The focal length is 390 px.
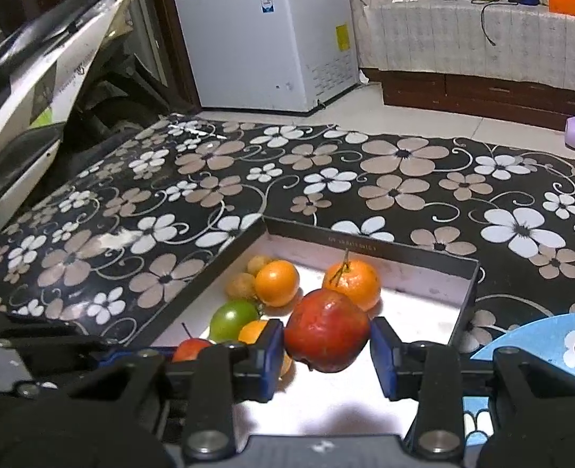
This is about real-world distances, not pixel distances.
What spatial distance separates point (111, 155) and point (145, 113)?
2.781ft

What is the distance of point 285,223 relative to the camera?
0.305 m

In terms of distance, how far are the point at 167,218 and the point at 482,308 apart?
1.115ft

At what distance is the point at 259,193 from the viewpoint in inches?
17.20

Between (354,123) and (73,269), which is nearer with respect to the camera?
(73,269)

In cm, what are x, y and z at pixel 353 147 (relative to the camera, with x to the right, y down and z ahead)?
(8.2, -10.9, 48.5)

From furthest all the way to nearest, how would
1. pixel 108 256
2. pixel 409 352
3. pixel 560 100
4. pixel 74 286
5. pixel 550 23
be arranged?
pixel 560 100
pixel 550 23
pixel 108 256
pixel 74 286
pixel 409 352

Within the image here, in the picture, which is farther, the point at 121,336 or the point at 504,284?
the point at 121,336

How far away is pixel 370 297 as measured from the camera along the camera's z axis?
9.80 inches

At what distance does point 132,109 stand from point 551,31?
5.381ft

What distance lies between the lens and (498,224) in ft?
1.018

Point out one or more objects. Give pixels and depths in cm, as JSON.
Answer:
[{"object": "box", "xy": [470, 287], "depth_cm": 20.6}, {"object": "floral tablecloth", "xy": [212, 181], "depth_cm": 48.6}]

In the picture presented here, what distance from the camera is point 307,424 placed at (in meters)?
0.206

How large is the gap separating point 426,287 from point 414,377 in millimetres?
172

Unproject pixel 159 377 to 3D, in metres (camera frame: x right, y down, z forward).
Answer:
(-0.030, 0.032, 0.083)

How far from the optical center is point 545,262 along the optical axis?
26.2cm

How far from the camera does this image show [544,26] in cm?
112.0

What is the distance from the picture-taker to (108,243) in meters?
0.420
